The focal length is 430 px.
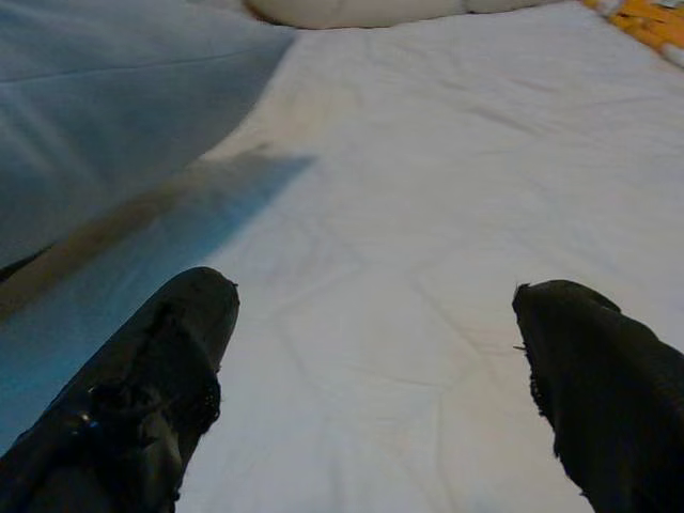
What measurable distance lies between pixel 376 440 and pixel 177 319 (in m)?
0.20

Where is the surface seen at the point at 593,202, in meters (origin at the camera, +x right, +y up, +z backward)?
(0.234, 0.049, -0.402)

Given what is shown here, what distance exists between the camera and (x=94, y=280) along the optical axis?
0.39 m

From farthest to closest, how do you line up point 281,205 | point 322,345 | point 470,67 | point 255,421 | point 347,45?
point 347,45
point 470,67
point 281,205
point 322,345
point 255,421

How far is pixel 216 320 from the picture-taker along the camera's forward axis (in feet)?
0.29

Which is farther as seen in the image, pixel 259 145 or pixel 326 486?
pixel 259 145

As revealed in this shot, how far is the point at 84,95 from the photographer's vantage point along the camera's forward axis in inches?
10.31

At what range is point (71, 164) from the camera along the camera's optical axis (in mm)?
263

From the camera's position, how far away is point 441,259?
0.36 meters

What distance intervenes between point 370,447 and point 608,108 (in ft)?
1.72

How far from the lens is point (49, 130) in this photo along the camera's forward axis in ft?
0.82

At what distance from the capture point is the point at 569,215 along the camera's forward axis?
391 millimetres

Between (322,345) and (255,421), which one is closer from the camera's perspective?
(255,421)

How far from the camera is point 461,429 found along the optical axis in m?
0.25

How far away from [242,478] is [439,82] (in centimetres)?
61.8

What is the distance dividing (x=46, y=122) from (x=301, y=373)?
21.4cm

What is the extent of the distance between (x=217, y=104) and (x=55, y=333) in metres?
0.22

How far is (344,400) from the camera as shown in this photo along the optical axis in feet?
0.89

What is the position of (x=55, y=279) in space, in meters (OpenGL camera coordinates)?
(-0.258, -0.022, -0.392)

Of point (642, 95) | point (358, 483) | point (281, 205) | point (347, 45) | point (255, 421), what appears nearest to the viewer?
point (358, 483)

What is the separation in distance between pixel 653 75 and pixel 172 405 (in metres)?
0.75

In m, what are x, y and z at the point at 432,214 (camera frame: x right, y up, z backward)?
(0.086, 0.039, -0.415)

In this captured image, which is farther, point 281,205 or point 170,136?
point 281,205
